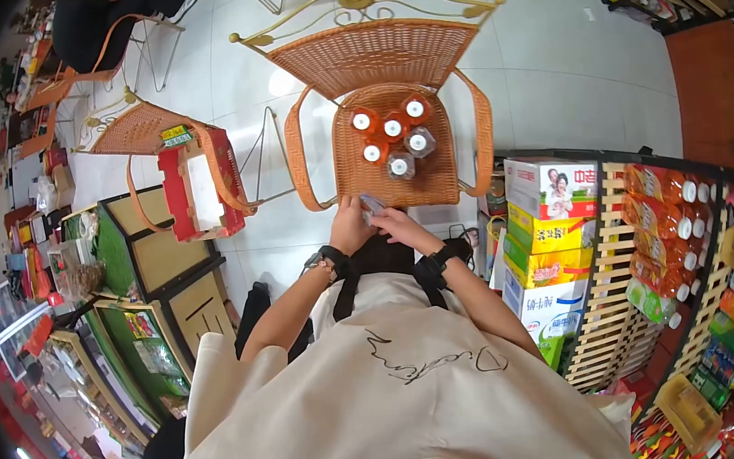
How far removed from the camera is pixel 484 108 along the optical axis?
0.613 meters

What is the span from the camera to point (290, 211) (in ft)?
5.360

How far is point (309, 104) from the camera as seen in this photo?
48.60 inches

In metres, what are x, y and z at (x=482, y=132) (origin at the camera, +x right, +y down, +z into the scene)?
(0.289, -0.245, 0.635)

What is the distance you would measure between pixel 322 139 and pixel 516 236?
3.246 feet

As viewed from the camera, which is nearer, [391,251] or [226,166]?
[391,251]

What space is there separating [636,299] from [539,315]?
0.326 metres

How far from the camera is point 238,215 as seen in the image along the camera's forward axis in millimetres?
984

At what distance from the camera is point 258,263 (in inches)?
61.08

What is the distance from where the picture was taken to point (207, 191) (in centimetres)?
104.8

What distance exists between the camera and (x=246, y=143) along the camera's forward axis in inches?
51.14

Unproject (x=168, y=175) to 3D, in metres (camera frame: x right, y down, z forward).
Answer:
(-0.823, -0.223, 0.936)

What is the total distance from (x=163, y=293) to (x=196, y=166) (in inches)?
25.42

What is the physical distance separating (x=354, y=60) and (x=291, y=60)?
13.9cm

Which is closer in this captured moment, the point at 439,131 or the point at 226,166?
the point at 439,131

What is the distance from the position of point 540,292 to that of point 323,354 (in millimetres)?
736

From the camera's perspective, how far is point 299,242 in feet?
5.241

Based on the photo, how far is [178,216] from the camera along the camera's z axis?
0.982 meters

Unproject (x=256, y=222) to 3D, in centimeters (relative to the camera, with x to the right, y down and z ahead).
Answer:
(-64.9, -4.3, 156.9)

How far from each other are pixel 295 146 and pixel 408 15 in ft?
1.442
